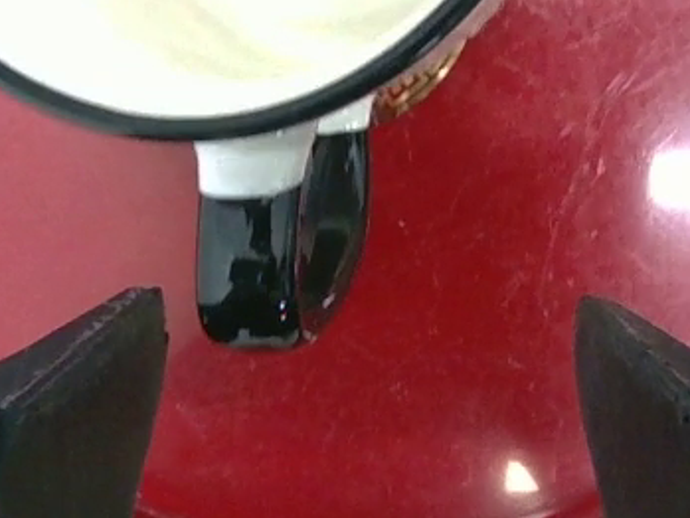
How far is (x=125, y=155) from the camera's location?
0.202m

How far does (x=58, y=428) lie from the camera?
0.103 meters

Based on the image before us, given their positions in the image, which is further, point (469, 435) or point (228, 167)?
point (469, 435)

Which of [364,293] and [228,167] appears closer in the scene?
[228,167]

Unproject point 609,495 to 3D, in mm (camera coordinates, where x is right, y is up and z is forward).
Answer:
(39, -35, 127)

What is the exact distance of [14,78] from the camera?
98mm

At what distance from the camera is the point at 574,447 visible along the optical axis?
19.9 centimetres

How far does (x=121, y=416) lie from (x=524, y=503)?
11.3cm

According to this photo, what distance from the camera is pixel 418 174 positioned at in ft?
0.624

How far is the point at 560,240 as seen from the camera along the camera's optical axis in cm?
18.7

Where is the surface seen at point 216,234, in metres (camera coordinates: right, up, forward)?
(-0.016, 0.003, 0.111)

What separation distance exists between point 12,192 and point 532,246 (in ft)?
0.410

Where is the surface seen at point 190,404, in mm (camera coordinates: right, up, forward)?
(-38, -35, 215)

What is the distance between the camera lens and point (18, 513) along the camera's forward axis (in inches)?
3.67

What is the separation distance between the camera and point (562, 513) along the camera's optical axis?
0.203m

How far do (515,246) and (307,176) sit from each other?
8.6 centimetres

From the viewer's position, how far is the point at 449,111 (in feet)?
0.608

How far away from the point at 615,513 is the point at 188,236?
0.118 metres

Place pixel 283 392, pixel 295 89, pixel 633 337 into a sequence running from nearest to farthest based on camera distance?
1. pixel 295 89
2. pixel 633 337
3. pixel 283 392

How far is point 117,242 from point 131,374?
82mm

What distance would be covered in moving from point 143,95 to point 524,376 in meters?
0.124

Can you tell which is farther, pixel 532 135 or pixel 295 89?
pixel 532 135

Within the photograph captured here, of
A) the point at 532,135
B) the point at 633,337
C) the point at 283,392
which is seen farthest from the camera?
the point at 283,392
